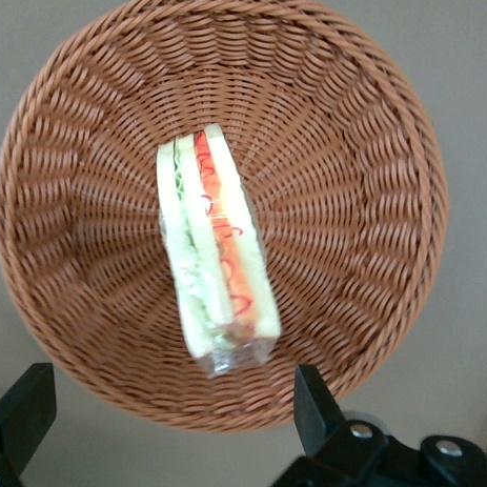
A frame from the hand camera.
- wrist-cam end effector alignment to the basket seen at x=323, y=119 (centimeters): right 9.8, up 11.7
